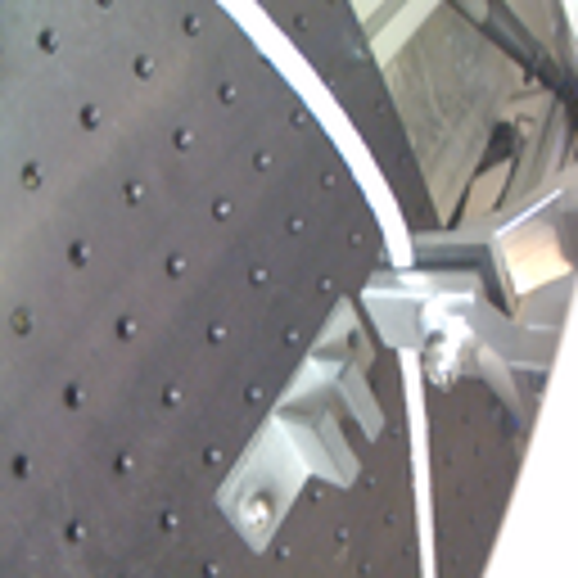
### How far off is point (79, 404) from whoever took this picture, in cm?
14.6

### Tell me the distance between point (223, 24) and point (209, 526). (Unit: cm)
14.6

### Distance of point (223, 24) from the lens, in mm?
177

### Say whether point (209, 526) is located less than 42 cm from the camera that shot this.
Yes

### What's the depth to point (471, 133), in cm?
51.0

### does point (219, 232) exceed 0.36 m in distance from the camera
No

